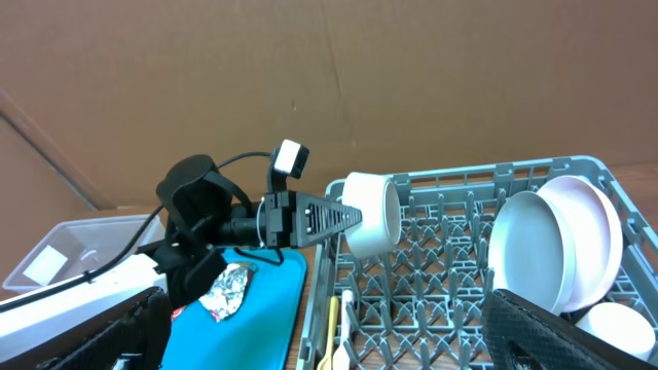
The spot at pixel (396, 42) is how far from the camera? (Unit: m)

0.569 m

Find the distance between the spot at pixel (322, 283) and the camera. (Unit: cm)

55.4 cm

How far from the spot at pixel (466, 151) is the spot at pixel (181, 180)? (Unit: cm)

57.0 cm

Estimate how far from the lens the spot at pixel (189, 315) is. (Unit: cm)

66.0 cm

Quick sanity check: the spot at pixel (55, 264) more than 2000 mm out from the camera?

Nope

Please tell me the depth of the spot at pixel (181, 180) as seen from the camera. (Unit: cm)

36.4 cm

